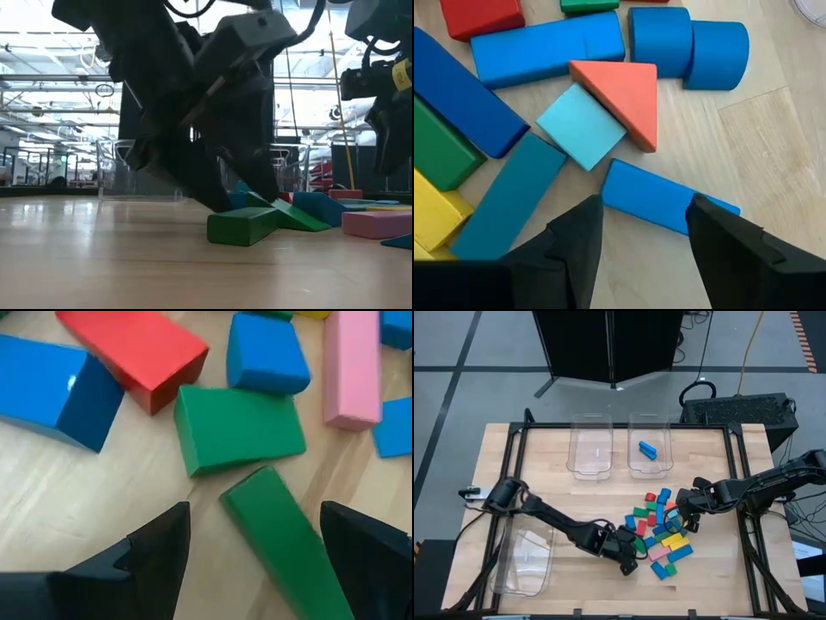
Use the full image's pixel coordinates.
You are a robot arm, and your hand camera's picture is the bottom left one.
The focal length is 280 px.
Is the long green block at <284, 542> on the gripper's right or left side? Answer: right
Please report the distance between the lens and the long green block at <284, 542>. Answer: 11 centimeters
